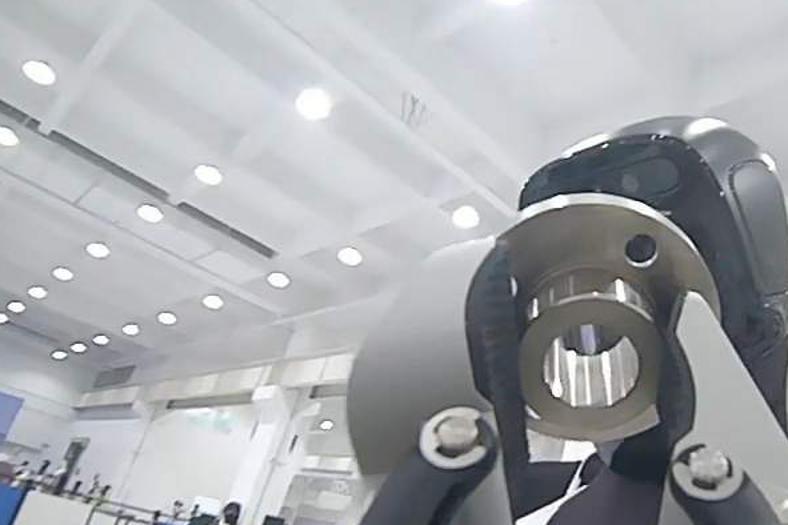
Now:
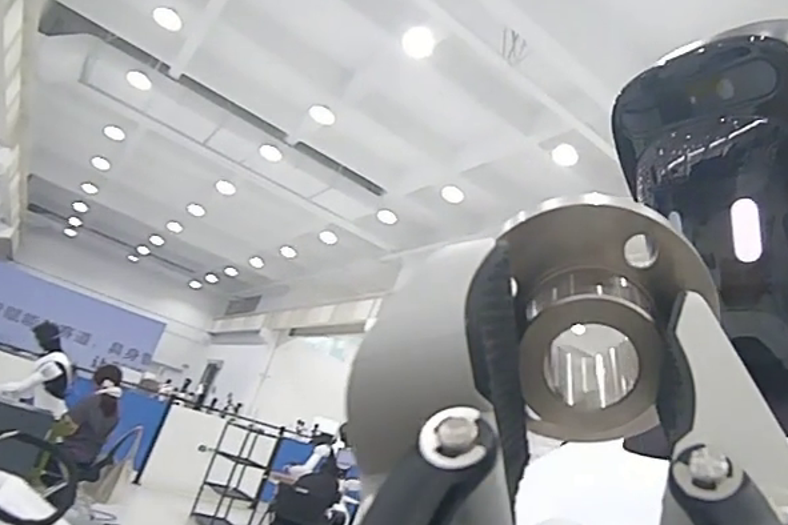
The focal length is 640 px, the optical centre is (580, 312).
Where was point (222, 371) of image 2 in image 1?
[87, 450]
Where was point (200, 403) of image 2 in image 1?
[61, 487]
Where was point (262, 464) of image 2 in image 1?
out of view
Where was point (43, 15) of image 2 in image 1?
out of view
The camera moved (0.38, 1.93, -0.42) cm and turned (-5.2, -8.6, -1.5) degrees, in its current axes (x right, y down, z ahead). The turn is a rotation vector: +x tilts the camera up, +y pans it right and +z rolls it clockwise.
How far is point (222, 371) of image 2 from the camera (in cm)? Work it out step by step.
Same point in image 1: (87, 450)
Lens distortion: too large to triangulate
Depth ≈ 686.0 cm
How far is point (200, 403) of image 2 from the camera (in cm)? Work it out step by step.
Same point in image 1: (61, 487)
Lens distortion: too large to triangulate
Depth ≈ 651.8 cm
